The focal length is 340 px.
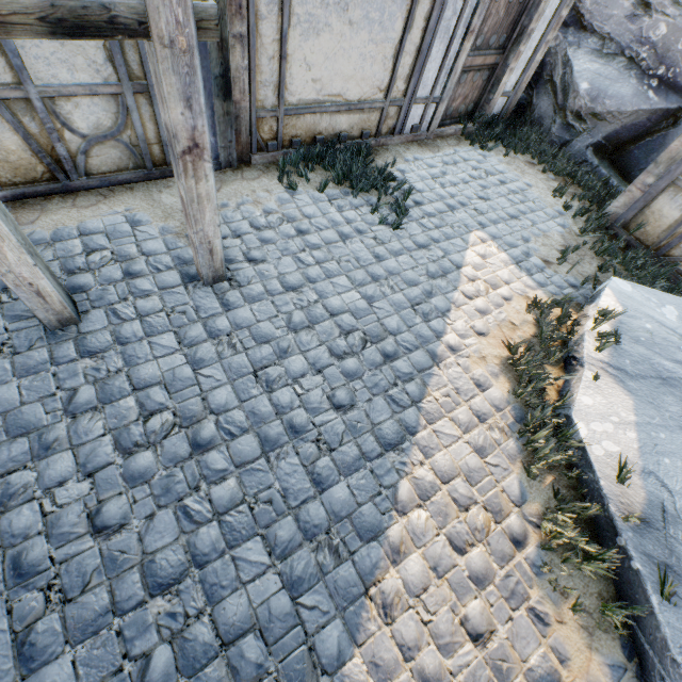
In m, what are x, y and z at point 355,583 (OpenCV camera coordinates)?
(0.11, 1.81, 2.54)

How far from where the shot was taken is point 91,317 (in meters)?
3.22

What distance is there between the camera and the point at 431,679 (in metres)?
2.35

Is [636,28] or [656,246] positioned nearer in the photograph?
[656,246]

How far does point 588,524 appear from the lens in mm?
3131

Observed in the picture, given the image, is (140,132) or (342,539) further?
(140,132)

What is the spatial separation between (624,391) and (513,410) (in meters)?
1.25

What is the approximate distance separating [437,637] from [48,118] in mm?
5667

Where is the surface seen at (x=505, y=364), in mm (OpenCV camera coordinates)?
(1887, 275, 3908)

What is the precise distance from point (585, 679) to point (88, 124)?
6592 mm

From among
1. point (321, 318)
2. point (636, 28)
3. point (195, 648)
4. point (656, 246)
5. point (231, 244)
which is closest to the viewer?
point (195, 648)

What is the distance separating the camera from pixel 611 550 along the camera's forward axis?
2709mm

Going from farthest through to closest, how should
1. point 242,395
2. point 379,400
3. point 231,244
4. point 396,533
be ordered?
point 231,244 > point 379,400 > point 242,395 > point 396,533

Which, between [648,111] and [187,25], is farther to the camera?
[648,111]

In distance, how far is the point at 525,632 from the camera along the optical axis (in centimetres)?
260

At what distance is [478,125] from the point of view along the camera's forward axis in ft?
22.0

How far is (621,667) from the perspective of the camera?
8.54 feet

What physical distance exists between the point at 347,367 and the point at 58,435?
2469mm

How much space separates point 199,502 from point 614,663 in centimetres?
340

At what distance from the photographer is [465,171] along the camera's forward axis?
5.98m

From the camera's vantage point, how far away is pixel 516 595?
8.91 ft

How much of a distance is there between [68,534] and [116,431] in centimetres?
73

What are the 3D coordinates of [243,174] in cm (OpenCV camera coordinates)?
(-136, -232, 474)
